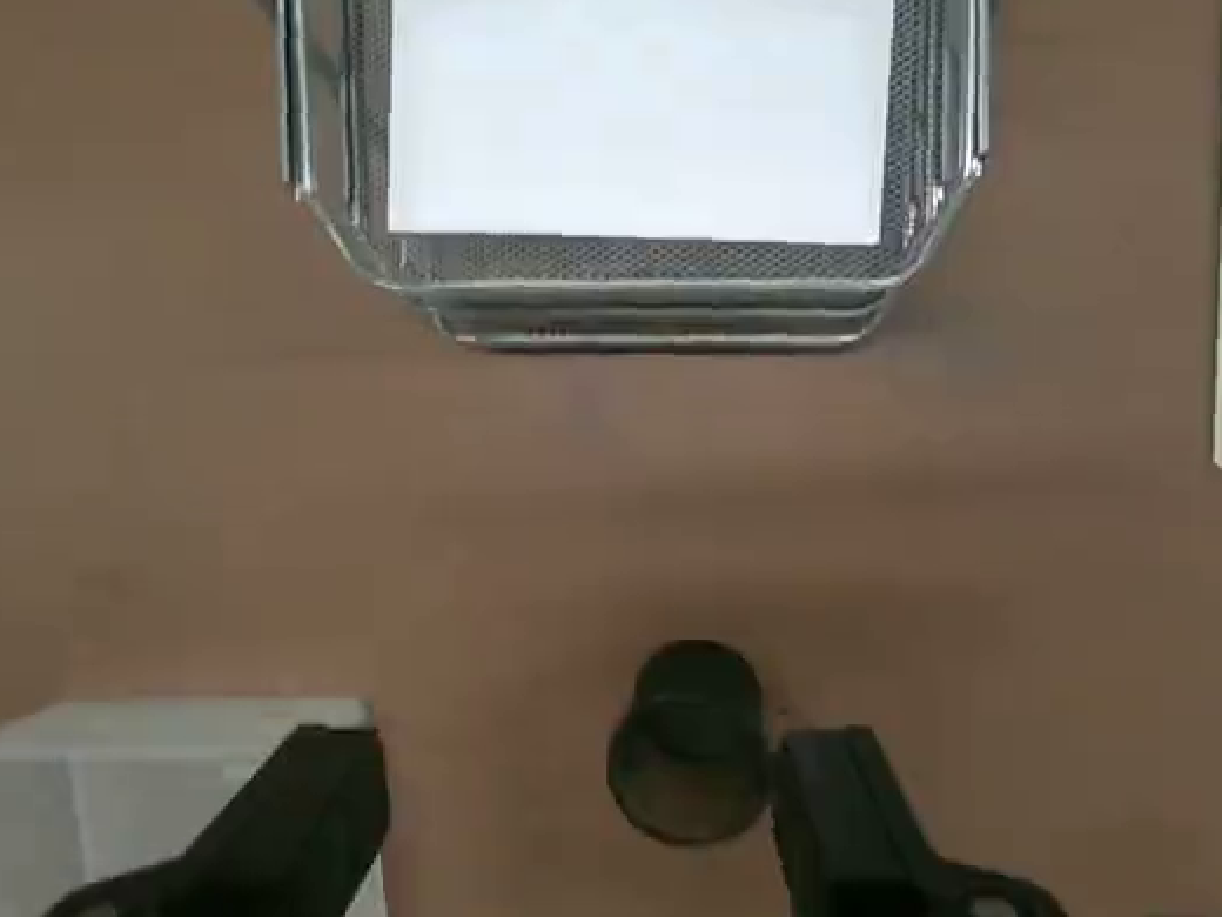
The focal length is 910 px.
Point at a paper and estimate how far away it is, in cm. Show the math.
Position in the image: (649, 76)
Edge pixels: (393, 65), (889, 65)
Apparent span = 889 - 393 = 496 px
Actual span: about 20.9 cm
Depth = focal length * actual span / apparent span = 910 * 20.9 / 496 = 38.3 cm
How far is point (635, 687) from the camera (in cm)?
57.9
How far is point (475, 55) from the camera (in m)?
0.384
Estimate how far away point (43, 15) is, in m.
0.565
